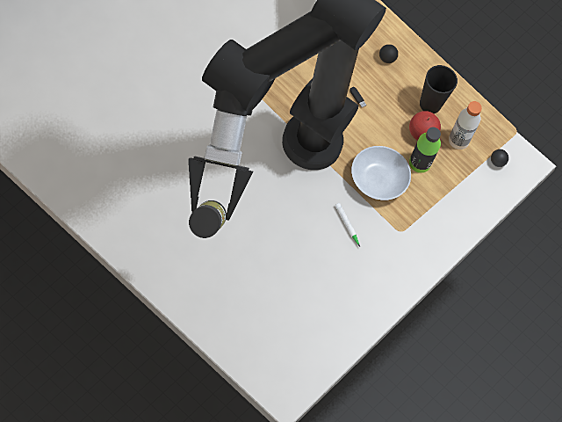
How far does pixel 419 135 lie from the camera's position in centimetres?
485.2

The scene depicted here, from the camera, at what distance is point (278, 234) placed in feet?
15.551

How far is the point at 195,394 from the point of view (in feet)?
17.091

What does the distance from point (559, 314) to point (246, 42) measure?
111.3cm

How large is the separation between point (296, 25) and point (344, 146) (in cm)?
64.4

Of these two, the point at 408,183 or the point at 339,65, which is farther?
the point at 408,183

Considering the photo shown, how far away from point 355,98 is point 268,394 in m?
0.735

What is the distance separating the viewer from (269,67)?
428.3 cm

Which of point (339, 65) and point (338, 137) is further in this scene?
point (338, 137)

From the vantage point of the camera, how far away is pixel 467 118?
15.732ft

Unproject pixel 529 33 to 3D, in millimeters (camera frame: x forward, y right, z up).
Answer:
(5801, 650, 462)

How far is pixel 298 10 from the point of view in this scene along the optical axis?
499.5 cm

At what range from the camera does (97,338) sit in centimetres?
523.3

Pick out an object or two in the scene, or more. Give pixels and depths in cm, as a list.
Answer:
- ball (388, 54): 493.5 cm

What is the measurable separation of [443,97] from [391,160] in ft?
0.584

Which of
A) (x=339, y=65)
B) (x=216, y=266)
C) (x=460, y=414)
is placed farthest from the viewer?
(x=460, y=414)

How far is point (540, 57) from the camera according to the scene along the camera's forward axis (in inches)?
227.31

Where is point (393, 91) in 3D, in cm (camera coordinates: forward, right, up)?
(494.0, 25.1, 26.4)
